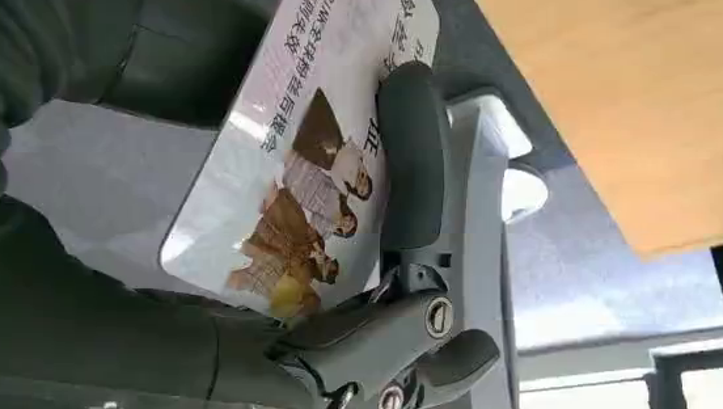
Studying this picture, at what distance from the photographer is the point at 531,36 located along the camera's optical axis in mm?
300

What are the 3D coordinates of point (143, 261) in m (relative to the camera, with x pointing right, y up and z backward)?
(-0.863, -0.227, -2.321)

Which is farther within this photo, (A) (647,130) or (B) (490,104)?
(B) (490,104)

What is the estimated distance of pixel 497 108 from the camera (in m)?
1.308

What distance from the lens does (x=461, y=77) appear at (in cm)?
126.9

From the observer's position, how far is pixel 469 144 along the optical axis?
4.497 ft

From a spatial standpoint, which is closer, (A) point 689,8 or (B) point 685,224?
(A) point 689,8

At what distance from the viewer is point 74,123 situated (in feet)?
5.215

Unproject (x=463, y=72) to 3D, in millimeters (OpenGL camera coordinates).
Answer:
(229, 295, -1251)

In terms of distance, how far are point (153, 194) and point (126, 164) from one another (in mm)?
164

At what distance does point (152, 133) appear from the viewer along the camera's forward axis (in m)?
1.594

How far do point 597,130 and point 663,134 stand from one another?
0.045 meters

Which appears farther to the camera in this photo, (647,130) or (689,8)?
(647,130)

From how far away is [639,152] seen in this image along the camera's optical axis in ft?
1.255

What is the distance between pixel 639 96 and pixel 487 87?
975 millimetres

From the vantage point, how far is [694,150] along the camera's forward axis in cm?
37.7

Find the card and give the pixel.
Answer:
[304,127]

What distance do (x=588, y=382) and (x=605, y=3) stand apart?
10.123 feet
